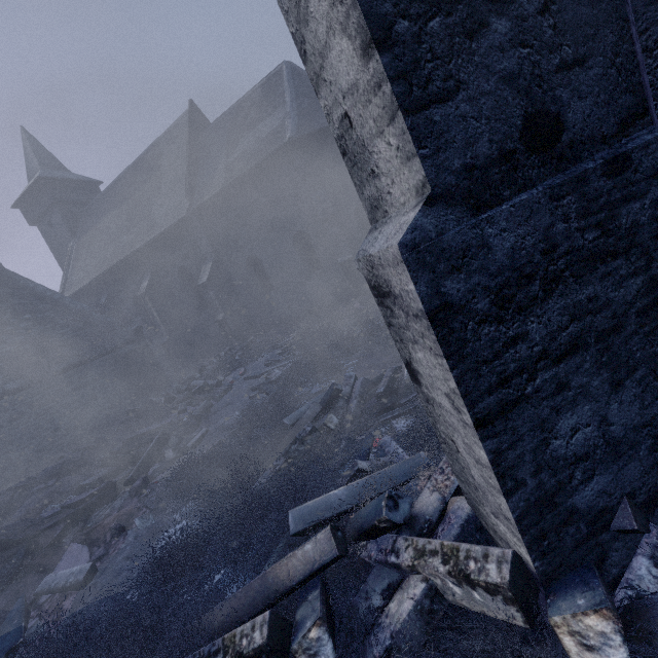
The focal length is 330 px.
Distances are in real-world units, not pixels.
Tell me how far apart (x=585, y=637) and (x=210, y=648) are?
2034 millimetres

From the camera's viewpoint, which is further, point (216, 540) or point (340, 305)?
point (340, 305)

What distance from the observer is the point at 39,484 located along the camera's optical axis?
23.8 feet

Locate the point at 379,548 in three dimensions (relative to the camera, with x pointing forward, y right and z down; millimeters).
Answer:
(2279, 353, 1521)

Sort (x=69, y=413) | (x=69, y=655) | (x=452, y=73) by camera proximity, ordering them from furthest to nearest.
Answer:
(x=69, y=413), (x=69, y=655), (x=452, y=73)

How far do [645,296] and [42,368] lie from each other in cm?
1433

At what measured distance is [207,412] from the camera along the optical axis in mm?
9031

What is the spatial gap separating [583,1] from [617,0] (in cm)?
19

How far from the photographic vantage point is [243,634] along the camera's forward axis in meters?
1.93

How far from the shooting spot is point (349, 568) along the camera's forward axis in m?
2.44

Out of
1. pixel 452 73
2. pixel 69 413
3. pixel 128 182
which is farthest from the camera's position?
pixel 128 182

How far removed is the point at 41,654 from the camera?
2666mm

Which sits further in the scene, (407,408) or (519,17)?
(407,408)

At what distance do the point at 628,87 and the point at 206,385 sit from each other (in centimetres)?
1055

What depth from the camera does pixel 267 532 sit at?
9.87 feet

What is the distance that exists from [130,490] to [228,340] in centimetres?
1082

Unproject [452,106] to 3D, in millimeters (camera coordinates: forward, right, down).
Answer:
(1224, 461, -828)

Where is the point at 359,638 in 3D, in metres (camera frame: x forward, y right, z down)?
(1.92, 0.18, 1.81)

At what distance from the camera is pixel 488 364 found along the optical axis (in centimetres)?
135

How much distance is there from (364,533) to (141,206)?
850 inches

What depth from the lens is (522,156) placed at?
1329 millimetres

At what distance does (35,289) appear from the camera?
1472 centimetres

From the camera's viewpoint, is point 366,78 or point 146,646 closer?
point 366,78
